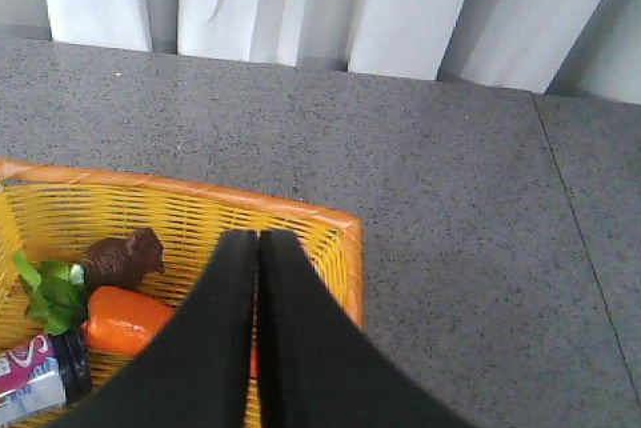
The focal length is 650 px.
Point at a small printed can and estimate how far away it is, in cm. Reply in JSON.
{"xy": [4, 387], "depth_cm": 40.2}
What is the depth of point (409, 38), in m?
0.665
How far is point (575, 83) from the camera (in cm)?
73.5
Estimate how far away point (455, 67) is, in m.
0.715
